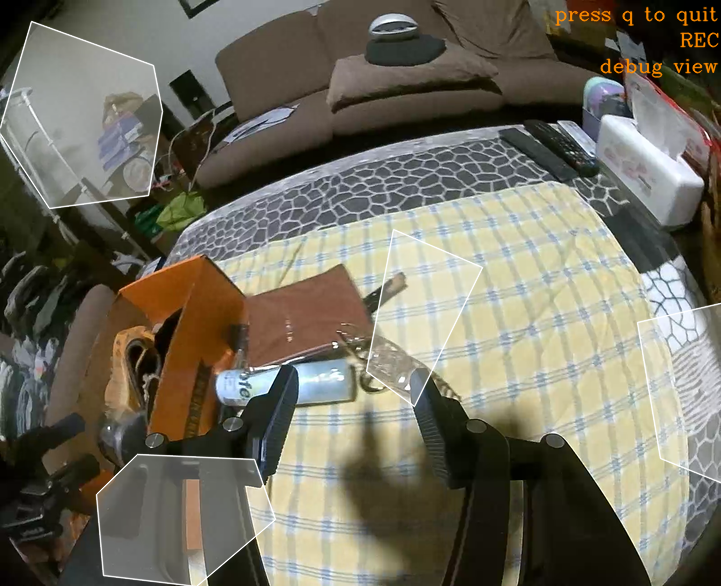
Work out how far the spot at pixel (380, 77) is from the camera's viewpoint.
25.8 in

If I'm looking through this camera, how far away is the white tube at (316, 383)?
8.2 in

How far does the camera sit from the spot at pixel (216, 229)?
19.4 in

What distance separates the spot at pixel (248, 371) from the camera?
8.7 in

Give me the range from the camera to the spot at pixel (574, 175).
10.6 in

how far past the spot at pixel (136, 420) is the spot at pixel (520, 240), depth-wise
2.4 in

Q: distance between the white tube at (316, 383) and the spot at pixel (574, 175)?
16.5 in

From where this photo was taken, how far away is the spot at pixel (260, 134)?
33.4 in

